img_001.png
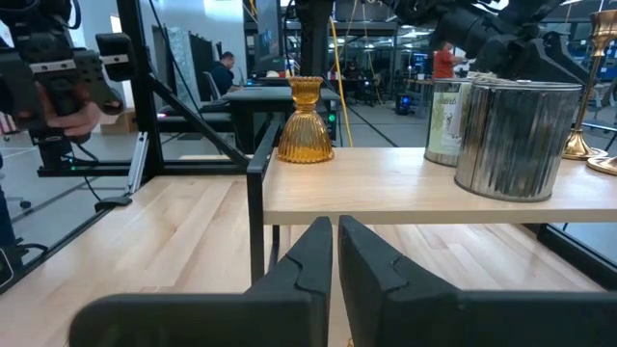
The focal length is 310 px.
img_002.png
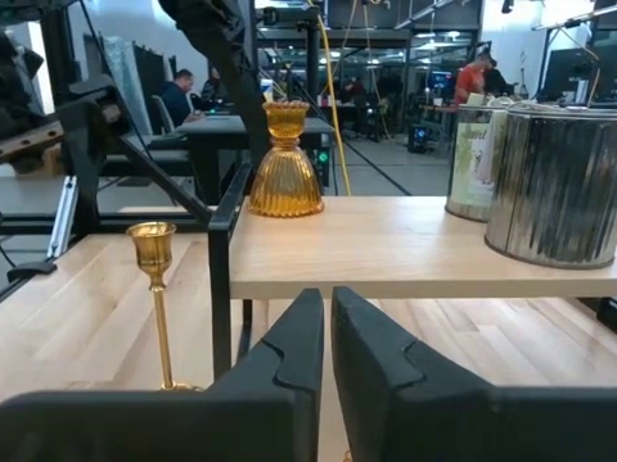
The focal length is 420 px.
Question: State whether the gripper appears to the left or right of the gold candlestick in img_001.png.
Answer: left

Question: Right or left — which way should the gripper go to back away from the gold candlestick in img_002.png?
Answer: right

